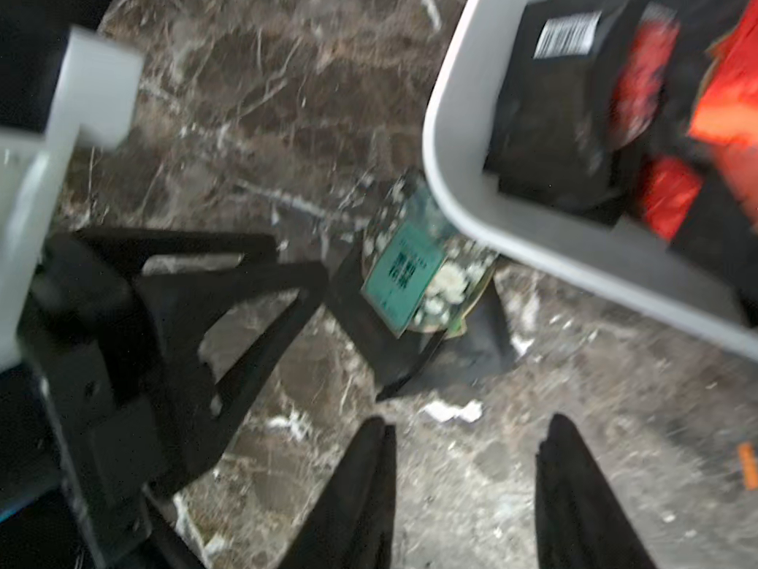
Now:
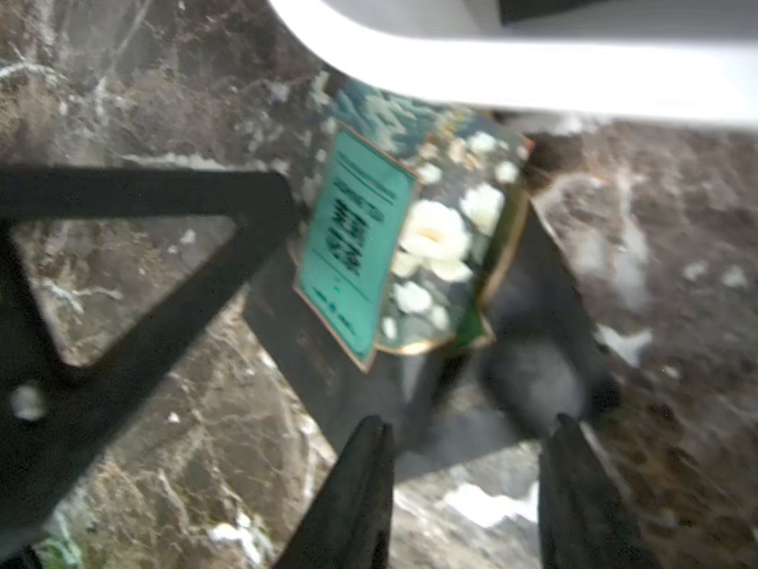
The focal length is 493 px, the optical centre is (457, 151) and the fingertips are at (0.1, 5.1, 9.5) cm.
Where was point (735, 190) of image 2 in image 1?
[574, 291]
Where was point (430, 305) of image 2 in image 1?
[440, 311]
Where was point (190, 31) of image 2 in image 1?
[308, 121]
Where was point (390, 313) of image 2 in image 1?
[419, 312]
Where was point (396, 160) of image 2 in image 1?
[437, 241]
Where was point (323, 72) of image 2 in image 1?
[401, 180]
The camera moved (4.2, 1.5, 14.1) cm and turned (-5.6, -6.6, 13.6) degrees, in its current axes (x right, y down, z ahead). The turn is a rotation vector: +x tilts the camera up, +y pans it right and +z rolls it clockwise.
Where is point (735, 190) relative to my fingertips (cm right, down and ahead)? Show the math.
Same point in image 1: (574, 291)
Lens distortion: small
With the camera's turn undone = (574, 291) rotated by (5.6, 6.6, -13.6) degrees = (657, 206)
Parallax in x = 657 − 735 = -78 px
Pixels from centre = 657 − 457 = 200 px
Depth = (focal length × move right − pixels from centre × move ahead) / parallax = (493 × 4.2 − 200 × 14.1) / (-78) = (2070.6 − 2820) / (-78) = -749.4 / (-78) = 9.6 cm
Right of the camera = (x − centre x) × depth / focal length = (735 − 457) × 9.6 / 493 = 5.4 cm
Down from the camera = (y − centre y) × depth / focal length = (190 − 151) × 9.6 / 493 = 0.8 cm
From the fingertips = (right, down, depth) − fingertips = (5.4, 0.8, 9.6) − (0.1, 5.1, 9.5) = (5.3, -4.3, 0.1) cm
Would the fingertips close on that exact spot? no
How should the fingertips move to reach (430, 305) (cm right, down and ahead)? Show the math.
Same point in image 1: (440, 311)
Lens distortion: small
With the camera's turn undone = (440, 311) rotated by (5.6, 6.6, -13.6) degrees = (528, 253)
Parallax in x = 528 − 430 = 98 px
Pixels from centre = 528 − 457 = 71 px
Depth = (focal length × move right − pixels from centre × move ahead) / parallax = (493 × 4.2 − 71 × 14.1) / 98 = (2070.6 − 1001.1) / 98 = 1069.5 / 98 = 10.9 cm
Right of the camera ≈ -0.6 cm
Down from the camera ≈ 3.2 cm
From the fingertips = (right, down, depth) − fingertips = (-0.6, 3.2, 10.9) − (0.1, 5.1, 9.5) = (-0.7, -1.9, 1.4) cm
Would the fingertips close on that exact spot? no
